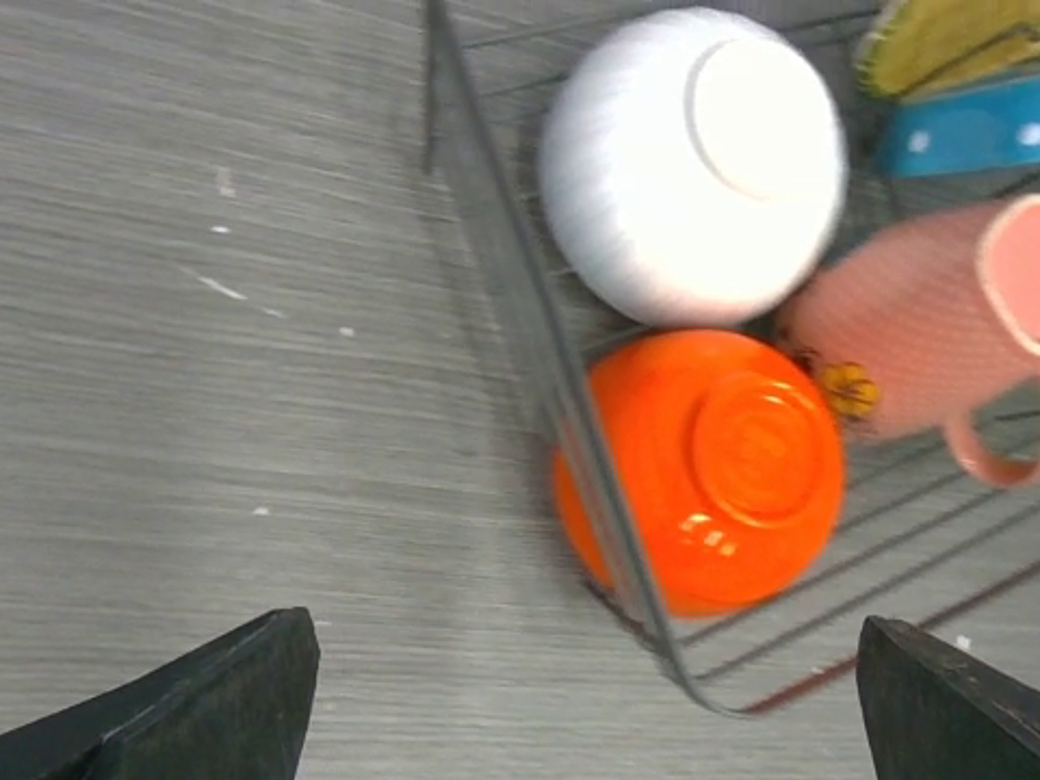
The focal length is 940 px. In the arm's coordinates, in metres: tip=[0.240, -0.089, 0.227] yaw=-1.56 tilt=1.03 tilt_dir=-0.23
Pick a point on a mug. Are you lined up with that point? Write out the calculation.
Mug: at (954, 313)
Going straight down, the gripper lands at: (382, 631)
Gap right in the image ≈ 0.165 m
Gap up in the image ≈ 0.103 m
Image right, in the arm's axes = (cos(yaw), sin(yaw)) = (cos(-1.56), sin(-1.56)) = (0.011, -1.000)
Image up, in the arm's axes = (-sin(yaw), cos(yaw)) = (1.000, 0.011)
Move = gap right × image right + gap up × image up = 0.165 × (0.011, -1.000) + 0.103 × (1.000, 0.011) = (0.105, -0.164) m
Goal = tip + move = (0.240, -0.089) + (0.105, -0.164) = (0.345, -0.253) m
Distance to move = √(0.105² + (-0.164)²) = 0.195 m
Lined up (within 0.02 m)? 0.195 ≥ 0.02, so no
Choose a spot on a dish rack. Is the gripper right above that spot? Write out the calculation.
Dish rack: at (941, 542)
Going straight down, the gripper lands at: (382, 631)
Gap right in the image ≈ 0.255 m
Gap up in the image ≈ 0.039 m
Image right, in the arm's axes = (cos(yaw), sin(yaw)) = (cos(-1.56), sin(-1.56)) = (0.011, -1.000)
Image up, in the arm's axes = (-sin(yaw), cos(yaw)) = (1.000, 0.011)
Move = gap right × image right + gap up × image up = 0.255 × (0.011, -1.000) + 0.039 × (1.000, 0.011) = (0.042, -0.255) m
Goal = tip + move = (0.240, -0.089) + (0.042, -0.255) = (0.282, -0.344) m
Distance to move = √(0.042² + (-0.255)²) = 0.258 m
Lined up (within 0.02 m)? 0.258 ≥ 0.02, so no
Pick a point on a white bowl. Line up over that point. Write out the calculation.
White bowl: at (692, 163)
Going straight down, the gripper lands at: (382, 631)
Gap right in the image ≈ 0.084 m
Gap up in the image ≈ 0.153 m
Image right, in the arm's axes = (cos(yaw), sin(yaw)) = (cos(-1.56), sin(-1.56)) = (0.011, -1.000)
Image up, in the arm's axes = (-sin(yaw), cos(yaw)) = (1.000, 0.011)
Move = gap right × image right + gap up × image up = 0.084 × (0.011, -1.000) + 0.153 × (1.000, 0.011) = (0.154, -0.082) m
Goal = tip + move = (0.240, -0.089) + (0.154, -0.082) = (0.394, -0.171) m
Distance to move = √(0.154² + (-0.082)²) = 0.174 m
Already lined up (within 0.02 m)? 0.174 ≥ 0.02, so no
